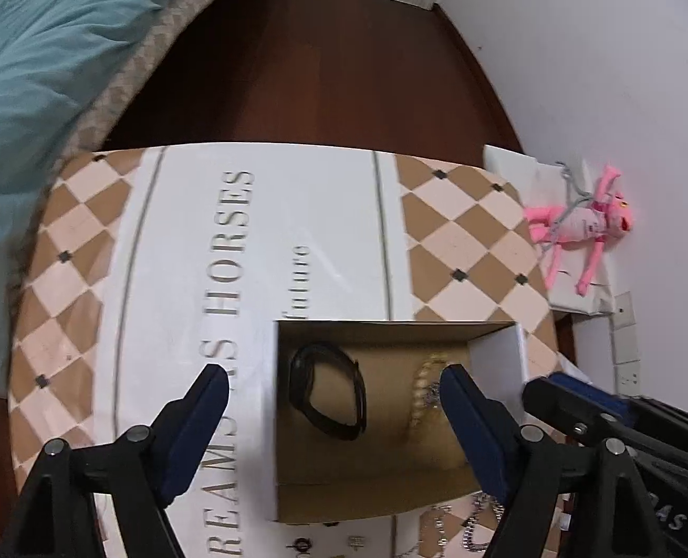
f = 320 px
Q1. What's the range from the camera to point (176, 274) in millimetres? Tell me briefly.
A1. About 239 millimeters from the camera.

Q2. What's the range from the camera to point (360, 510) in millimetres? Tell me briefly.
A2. About 155 millimeters from the camera.

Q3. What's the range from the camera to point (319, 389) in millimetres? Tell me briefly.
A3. About 231 millimeters from the camera.

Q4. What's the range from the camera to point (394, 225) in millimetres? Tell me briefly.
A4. About 297 millimeters from the camera.

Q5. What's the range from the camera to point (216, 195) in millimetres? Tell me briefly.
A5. About 270 millimeters from the camera.

